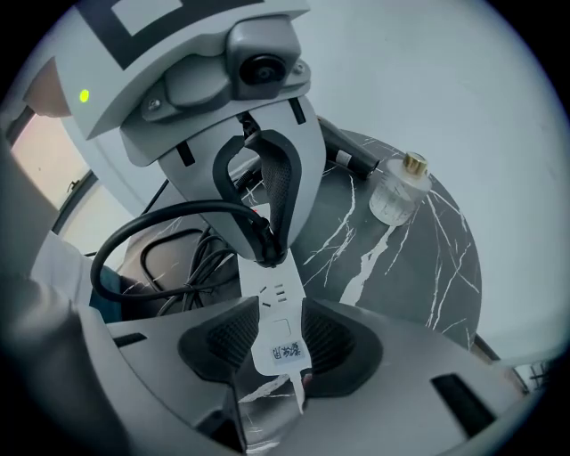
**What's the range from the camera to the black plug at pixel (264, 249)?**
about 12.1 centimeters

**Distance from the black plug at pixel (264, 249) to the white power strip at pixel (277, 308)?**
about 5.2 centimeters

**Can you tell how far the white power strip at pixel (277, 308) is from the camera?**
about 10.3 centimeters

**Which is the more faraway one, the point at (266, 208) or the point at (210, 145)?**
the point at (266, 208)

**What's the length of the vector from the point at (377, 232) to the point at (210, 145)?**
about 20.8 centimeters

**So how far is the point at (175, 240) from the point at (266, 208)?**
about 16.0 centimeters

